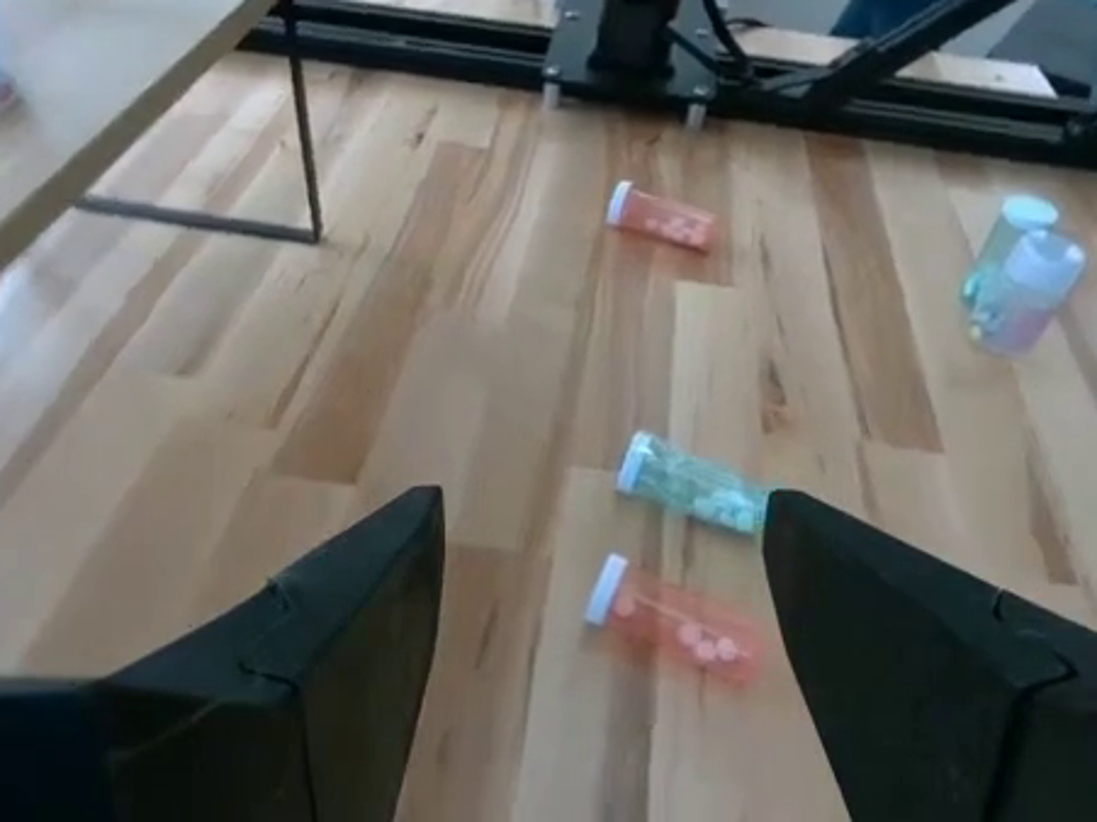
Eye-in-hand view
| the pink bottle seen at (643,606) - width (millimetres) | 26 |
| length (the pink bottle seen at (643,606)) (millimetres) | 65 |
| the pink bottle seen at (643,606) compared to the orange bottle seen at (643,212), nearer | pink bottle |
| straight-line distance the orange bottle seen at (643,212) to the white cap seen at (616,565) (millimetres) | 241 |
